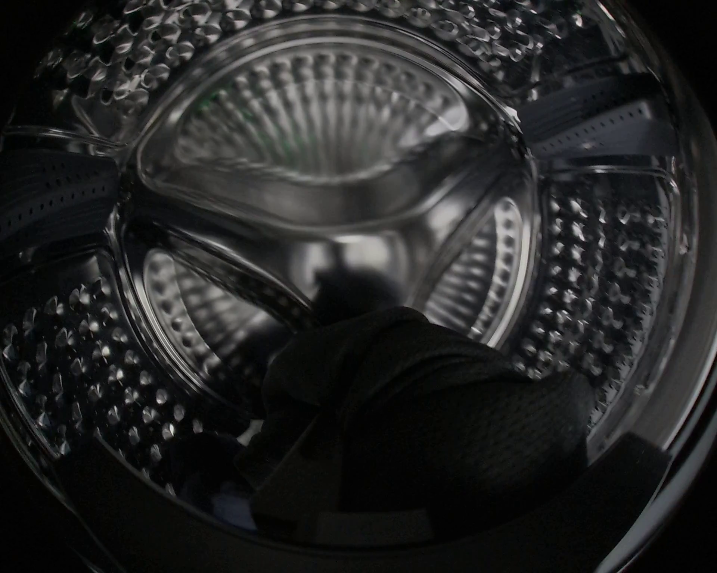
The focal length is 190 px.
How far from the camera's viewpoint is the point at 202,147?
114 mm

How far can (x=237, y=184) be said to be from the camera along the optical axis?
12.3 centimetres

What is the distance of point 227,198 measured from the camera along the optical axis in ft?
0.410

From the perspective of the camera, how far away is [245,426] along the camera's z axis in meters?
0.176

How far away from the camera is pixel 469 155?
0.489 ft

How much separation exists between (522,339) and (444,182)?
0.776 feet

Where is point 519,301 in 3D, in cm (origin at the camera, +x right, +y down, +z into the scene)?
(22.3, 2.1, 22.0)

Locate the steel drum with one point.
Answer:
(314, 134)

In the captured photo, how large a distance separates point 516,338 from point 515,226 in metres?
0.154

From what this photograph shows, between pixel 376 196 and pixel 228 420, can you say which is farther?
pixel 228 420

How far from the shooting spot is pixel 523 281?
0.215 meters

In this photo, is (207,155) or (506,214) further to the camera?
(506,214)

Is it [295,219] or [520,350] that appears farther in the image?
[520,350]

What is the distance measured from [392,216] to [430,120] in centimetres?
11.1

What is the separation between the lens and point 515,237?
7.99 inches

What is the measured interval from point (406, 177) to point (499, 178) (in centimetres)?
12.2

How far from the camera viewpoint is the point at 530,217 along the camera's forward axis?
194mm

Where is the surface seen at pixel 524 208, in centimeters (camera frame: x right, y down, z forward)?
(21.1, -9.9, 18.9)
